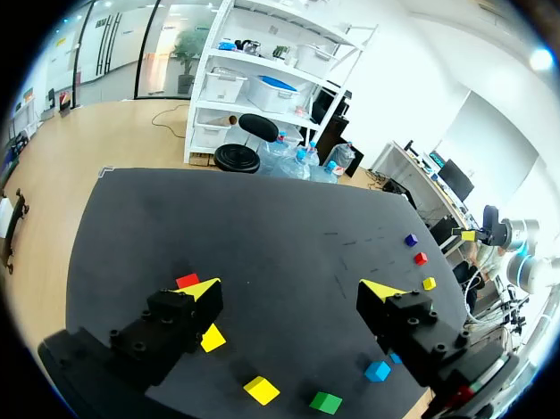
**Question:** Identify whichever of pixel (260,307) and pixel (270,237) lies farther from the camera. Answer in a sentence.
**Answer:** Of pixel (260,307) and pixel (270,237), the one farther from the camera is pixel (270,237).

**Question:** For the log: distance between pixel (390,264) and pixel (270,237)? Answer in a sentence.
**Answer:** Going straight from pixel (390,264) to pixel (270,237) covers 33.5 centimetres.

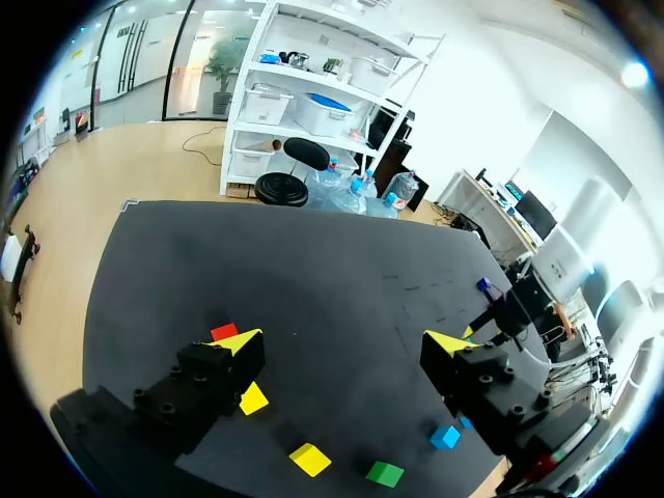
**Question:** Identify whichever of pixel (483,107) and pixel (407,350) lies farther from the camera. Answer in a sentence.
**Answer:** Of pixel (483,107) and pixel (407,350), the one farther from the camera is pixel (483,107).

**Question:** For the log: distance between pixel (407,350) and pixel (418,86)? Answer in a sentence.
**Answer:** Going straight from pixel (407,350) to pixel (418,86) covers 162.0 centimetres.

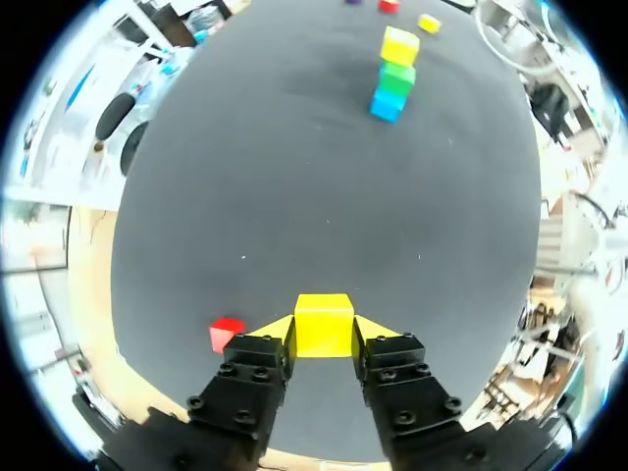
**Question:** Identify whichever of pixel (348,322) and pixel (326,416) lies farther from the camera. Answer in a sentence.
**Answer:** Of pixel (348,322) and pixel (326,416), the one farther from the camera is pixel (326,416).

**Question:** For the log: distance between pixel (179,112) and pixel (461,217)? Answer in a sentence.
**Answer:** Going straight from pixel (179,112) to pixel (461,217) covers 41.8 centimetres.

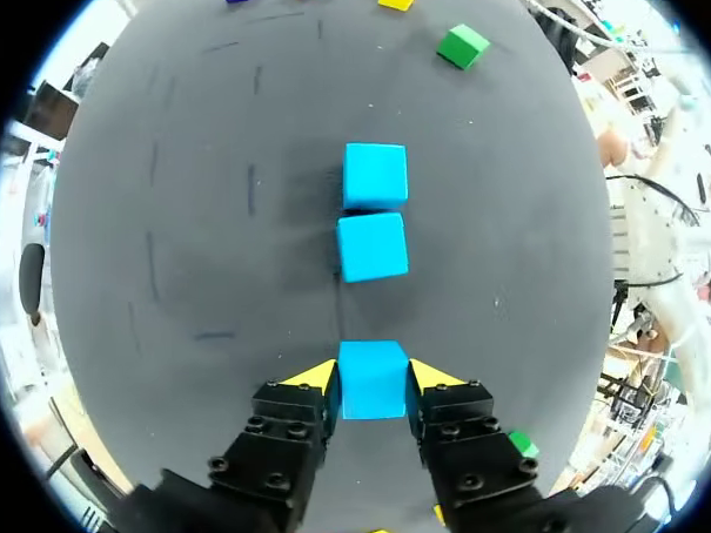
**Question:** Identify whichever of pixel (478,398) and pixel (529,167) lies farther from the camera. Answer in a sentence.
**Answer:** Of pixel (478,398) and pixel (529,167), the one farther from the camera is pixel (529,167).

**Question:** For the log: distance between pixel (253,222) and pixel (529,167)? Answer in a sentence.
**Answer:** Going straight from pixel (253,222) to pixel (529,167) covers 21.4 centimetres.

